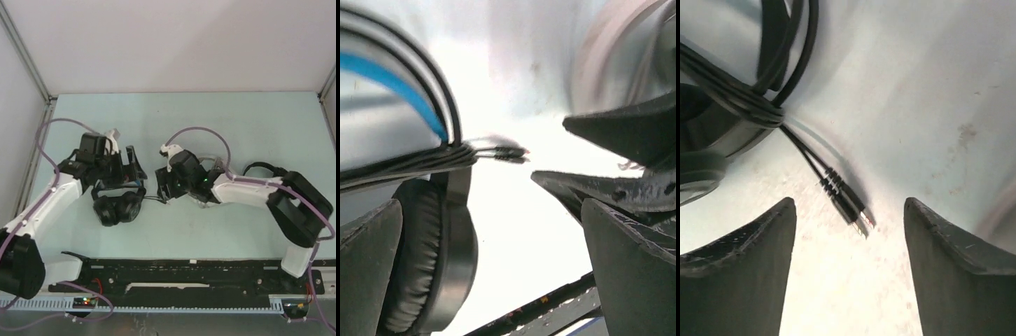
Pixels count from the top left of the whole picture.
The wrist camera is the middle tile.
In this image, is the ear cup @ 440,259 less than 30 mm from the tips of the fingers?
[A] Yes
[B] No

[B] No

